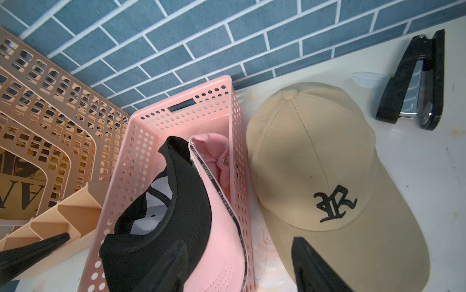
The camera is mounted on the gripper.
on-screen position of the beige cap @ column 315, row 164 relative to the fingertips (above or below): above
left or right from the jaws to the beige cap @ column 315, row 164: right
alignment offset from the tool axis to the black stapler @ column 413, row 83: right 269 mm; up 63 mm
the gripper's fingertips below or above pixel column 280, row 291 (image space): above
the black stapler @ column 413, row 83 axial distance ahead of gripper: 206 mm
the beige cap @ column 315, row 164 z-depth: 189 mm
